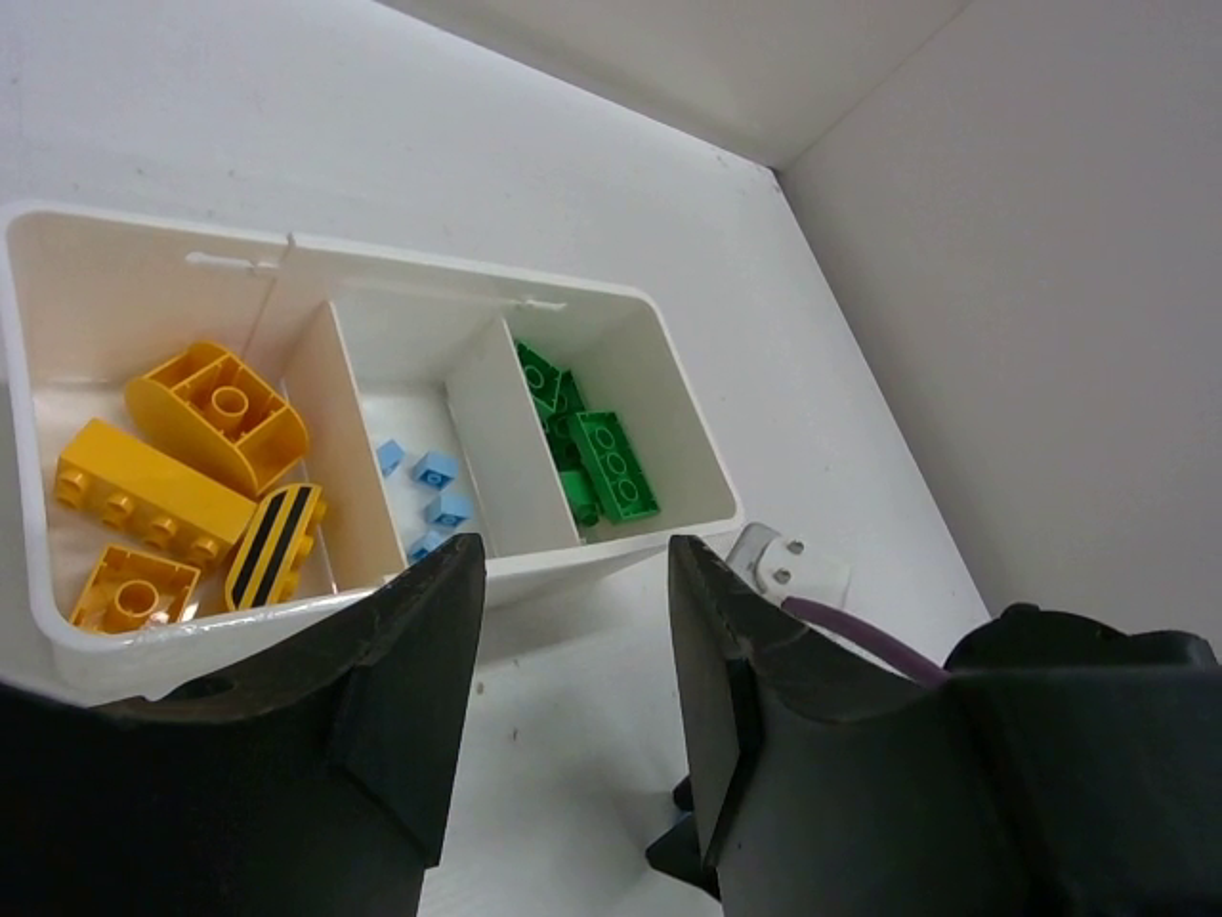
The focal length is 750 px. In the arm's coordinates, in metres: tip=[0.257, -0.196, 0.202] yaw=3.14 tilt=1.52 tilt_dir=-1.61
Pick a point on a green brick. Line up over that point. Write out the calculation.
Green brick: pixel (625, 497)
Where the gripper would land: (283, 762)
Error right in the image ≈ 0.127 m
Error up in the image ≈ 0.144 m
Image right, in the arm's axes = (cos(yaw), sin(yaw)) = (cos(3.14), sin(3.14)) = (-1.000, 0.002)
Image up, in the arm's axes = (-sin(yaw), cos(yaw)) = (-0.002, -1.000)
Move = error right * image right + error up * image up = 0.127 * (-1.000, 0.002) + 0.144 * (-0.002, -1.000) = (-0.127, -0.144) m
Target = tip + move = (0.257, -0.196) + (-0.127, -0.144) = (0.130, -0.340) m
Distance to move = sqrt((-0.127)^2 + (-0.144)^2) = 0.192 m
Lined up before moving (within 0.02 m)? 0.192 >= 0.02, so no
